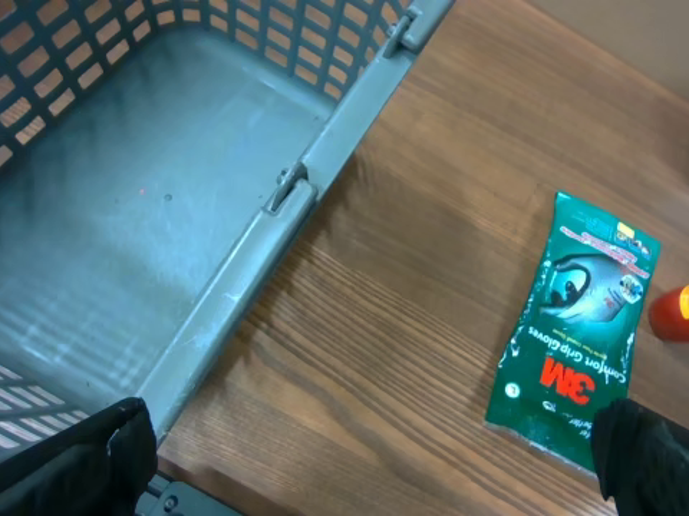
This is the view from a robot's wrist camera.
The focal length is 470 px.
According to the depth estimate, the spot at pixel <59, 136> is 45cm from the camera.
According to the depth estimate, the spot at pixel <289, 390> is 42cm from the camera.
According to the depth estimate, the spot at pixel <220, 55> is 51cm from the camera.
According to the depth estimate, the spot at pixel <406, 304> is 47cm from the camera.
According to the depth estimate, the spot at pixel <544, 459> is 43cm from the camera.
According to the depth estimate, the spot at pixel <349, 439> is 41cm from the camera.
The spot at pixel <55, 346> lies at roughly 39cm from the camera.
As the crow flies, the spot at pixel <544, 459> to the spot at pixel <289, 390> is 25cm.
